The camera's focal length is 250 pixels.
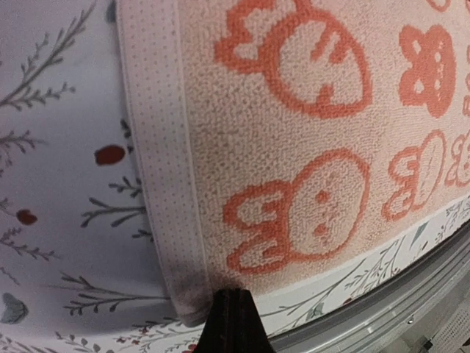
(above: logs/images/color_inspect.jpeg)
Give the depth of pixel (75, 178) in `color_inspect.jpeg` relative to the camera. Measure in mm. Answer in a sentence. It's roughly 62 millimetres from the lens.
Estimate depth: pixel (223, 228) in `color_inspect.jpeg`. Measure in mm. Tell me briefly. Depth: 82 millimetres.
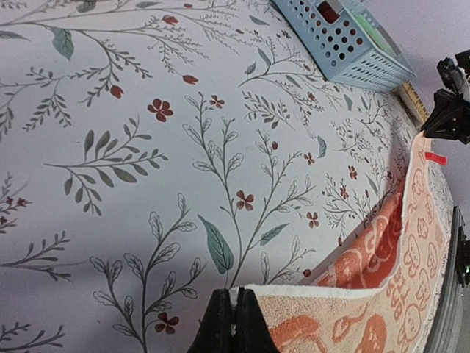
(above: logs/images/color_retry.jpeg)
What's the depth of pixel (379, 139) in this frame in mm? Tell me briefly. About 323 millimetres.
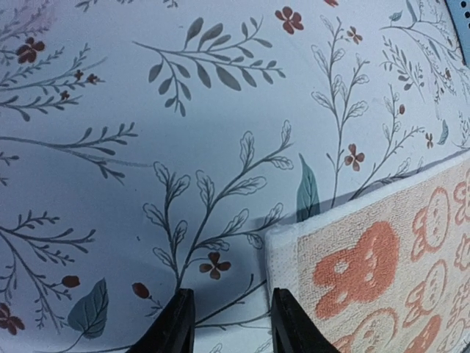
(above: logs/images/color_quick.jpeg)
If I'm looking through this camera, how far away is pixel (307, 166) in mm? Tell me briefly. Estimated at 112 millimetres.
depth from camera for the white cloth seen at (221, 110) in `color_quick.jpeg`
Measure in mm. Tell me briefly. Roughly 101 millimetres from the viewpoint.
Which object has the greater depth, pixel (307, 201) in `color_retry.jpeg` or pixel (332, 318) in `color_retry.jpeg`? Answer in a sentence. Pixel (307, 201) in `color_retry.jpeg` is the more distant one.
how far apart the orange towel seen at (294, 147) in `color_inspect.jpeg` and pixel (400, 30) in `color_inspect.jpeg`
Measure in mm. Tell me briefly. Looks like 75 millimetres.
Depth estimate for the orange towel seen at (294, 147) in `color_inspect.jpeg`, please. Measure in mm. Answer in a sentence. It's 80 millimetres away.
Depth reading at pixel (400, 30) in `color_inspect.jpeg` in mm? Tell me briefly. Maybe 79 millimetres.
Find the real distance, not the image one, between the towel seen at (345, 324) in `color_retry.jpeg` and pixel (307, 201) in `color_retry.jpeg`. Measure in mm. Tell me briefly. Somewhere around 104 millimetres.
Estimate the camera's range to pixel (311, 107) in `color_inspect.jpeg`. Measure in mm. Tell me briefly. 78 millimetres from the camera.
